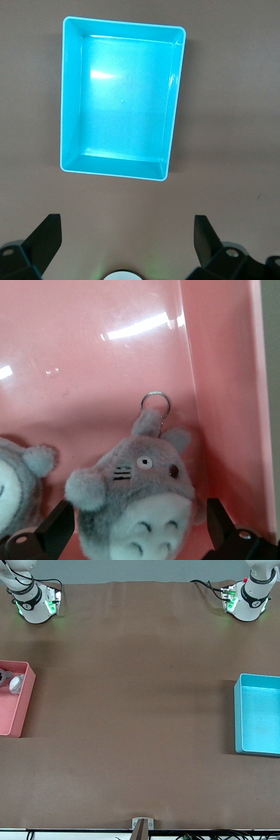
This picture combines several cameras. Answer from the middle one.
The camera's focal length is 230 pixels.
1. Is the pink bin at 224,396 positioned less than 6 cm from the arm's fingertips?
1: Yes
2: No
2
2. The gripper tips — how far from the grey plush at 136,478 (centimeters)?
2.5 cm
